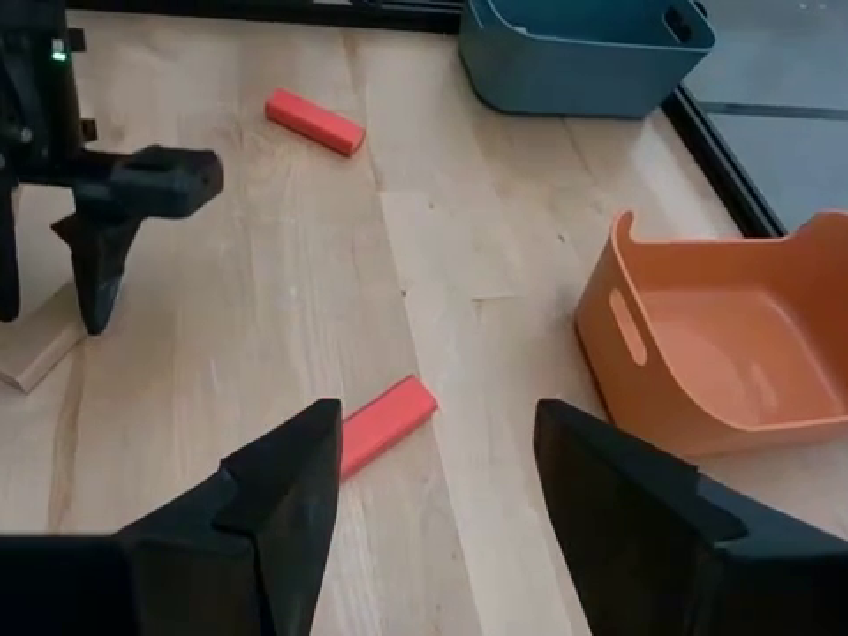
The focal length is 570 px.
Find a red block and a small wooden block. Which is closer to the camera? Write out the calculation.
Red block: pixel (290, 108), depth ≈ 42.7 cm
Small wooden block: pixel (46, 334), depth ≈ 30.8 cm
Compare the depths: 30.8 < 42.7
Closer: small wooden block
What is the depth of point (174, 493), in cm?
28.1
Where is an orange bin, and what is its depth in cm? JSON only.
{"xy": [769, 341], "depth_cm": 40.3}
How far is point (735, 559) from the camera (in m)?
0.06
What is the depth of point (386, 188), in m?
0.42
